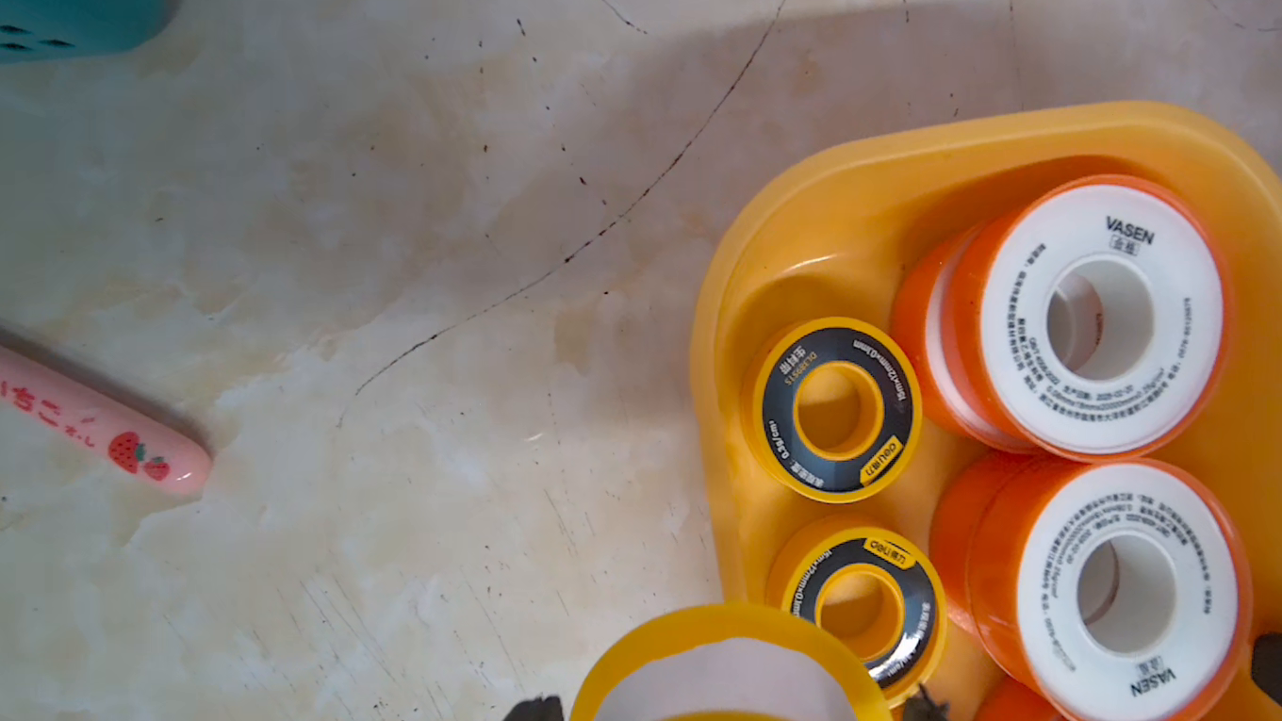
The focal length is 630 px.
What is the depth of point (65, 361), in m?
0.188
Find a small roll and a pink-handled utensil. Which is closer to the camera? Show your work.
Small roll: at (831, 386), depth ≈ 20.4 cm
Pink-handled utensil: at (108, 430), depth ≈ 18.0 cm
Compare the depths: 18.0 < 20.4
Closer: pink-handled utensil
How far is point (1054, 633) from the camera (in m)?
0.170
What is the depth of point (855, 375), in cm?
19.5
